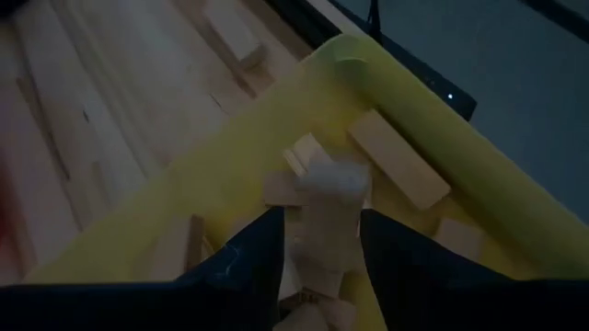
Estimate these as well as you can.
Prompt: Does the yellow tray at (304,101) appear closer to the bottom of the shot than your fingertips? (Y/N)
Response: N

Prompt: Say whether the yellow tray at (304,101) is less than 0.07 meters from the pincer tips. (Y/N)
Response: N

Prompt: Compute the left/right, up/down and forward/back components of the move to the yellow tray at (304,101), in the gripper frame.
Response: left: 0.006 meters, up: 0.026 meters, forward: 0.106 meters

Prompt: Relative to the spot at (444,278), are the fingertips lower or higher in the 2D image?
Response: higher

